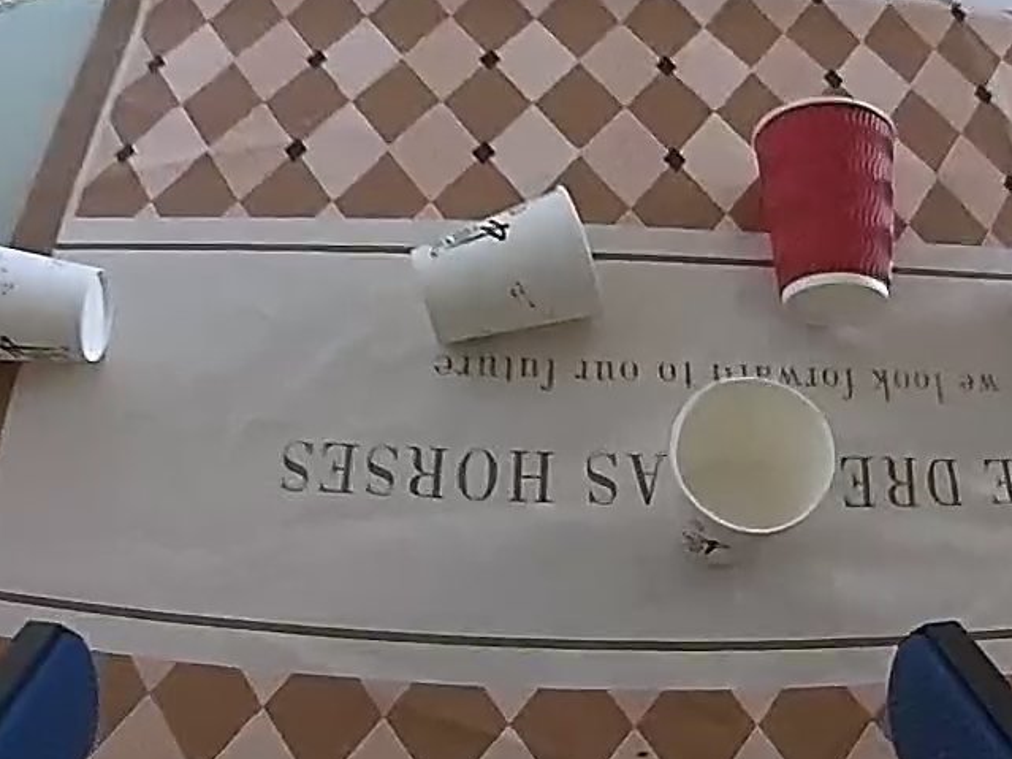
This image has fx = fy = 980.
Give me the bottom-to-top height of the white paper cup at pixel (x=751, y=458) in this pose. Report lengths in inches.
3.5 in
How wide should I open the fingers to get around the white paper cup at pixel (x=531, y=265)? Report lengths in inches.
2.4 in
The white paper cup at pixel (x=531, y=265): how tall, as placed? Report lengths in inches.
2.8 in
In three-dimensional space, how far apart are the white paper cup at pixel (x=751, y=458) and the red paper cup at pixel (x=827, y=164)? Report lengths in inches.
7.3 in
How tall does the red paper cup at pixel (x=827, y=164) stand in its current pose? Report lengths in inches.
3.4 in
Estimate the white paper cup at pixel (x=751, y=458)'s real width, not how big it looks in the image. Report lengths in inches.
3.1 in
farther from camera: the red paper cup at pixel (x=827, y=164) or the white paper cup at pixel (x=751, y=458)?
The red paper cup
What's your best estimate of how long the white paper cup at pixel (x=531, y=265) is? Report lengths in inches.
3.6 in
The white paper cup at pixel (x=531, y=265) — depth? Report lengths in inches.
20.0 in
